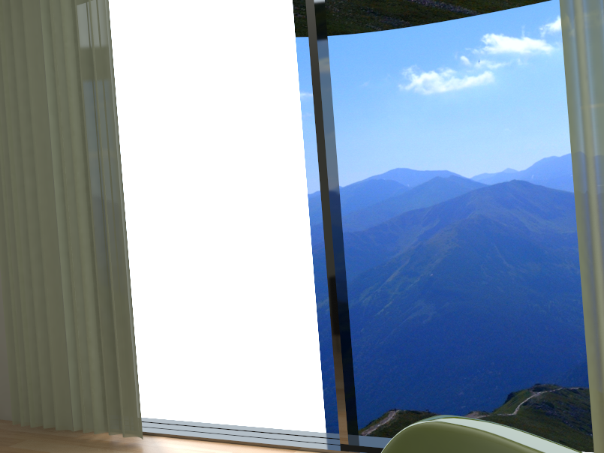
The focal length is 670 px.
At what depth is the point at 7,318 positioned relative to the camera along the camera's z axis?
3.88 m

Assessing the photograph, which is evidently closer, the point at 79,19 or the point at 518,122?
the point at 79,19

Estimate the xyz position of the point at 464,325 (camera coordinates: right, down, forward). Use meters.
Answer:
(2.19, 1.32, 8.83)

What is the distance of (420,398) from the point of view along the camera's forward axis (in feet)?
29.6

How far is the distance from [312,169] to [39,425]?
19.4 ft

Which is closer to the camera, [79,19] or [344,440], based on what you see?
[344,440]

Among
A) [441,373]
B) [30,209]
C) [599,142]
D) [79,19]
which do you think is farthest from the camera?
[441,373]

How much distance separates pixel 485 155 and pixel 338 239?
6.17 meters

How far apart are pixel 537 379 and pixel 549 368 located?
0.70 feet

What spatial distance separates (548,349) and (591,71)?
6852mm

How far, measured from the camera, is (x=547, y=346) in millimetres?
8398

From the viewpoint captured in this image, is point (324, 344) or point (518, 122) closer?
point (518, 122)

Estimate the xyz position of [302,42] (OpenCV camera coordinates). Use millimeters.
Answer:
(15, -2524, 9150)

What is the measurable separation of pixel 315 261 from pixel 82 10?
598 cm

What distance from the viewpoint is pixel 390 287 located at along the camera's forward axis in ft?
29.9

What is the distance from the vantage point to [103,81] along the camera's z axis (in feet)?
11.2

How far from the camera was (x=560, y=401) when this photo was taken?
8.34 meters

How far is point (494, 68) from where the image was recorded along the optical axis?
861 cm

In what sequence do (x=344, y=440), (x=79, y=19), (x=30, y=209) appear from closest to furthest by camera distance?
(x=344, y=440)
(x=79, y=19)
(x=30, y=209)

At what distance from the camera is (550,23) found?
8.28m

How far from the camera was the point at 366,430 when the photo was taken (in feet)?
29.9

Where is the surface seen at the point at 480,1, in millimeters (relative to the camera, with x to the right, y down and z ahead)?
(2346, -2960, 8666)

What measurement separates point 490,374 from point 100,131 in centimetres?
680
